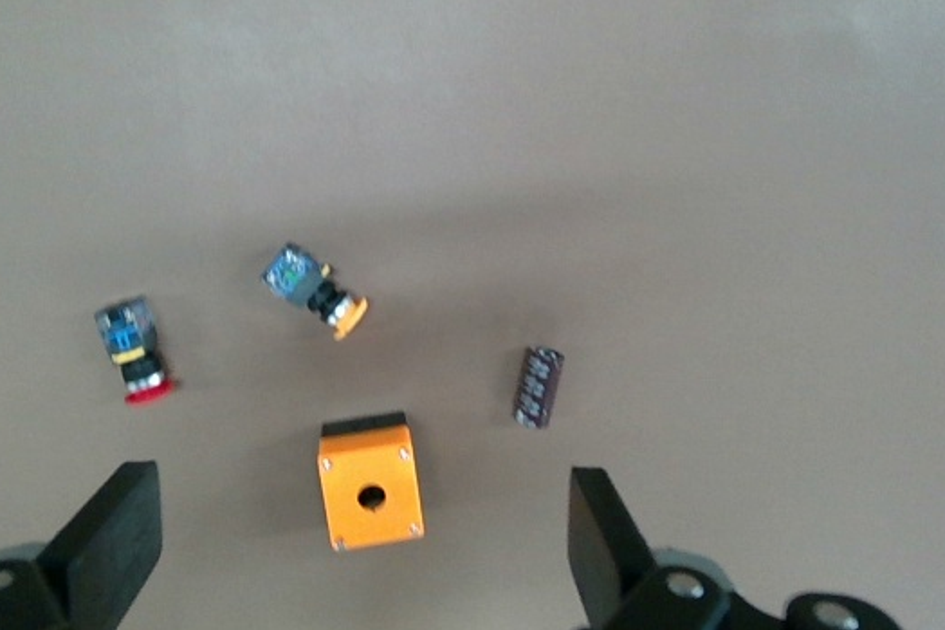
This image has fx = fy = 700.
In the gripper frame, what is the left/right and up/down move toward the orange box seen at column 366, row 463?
Move 24 mm left and 158 mm down.

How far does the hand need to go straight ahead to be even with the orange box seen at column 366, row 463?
Something like 349 mm.

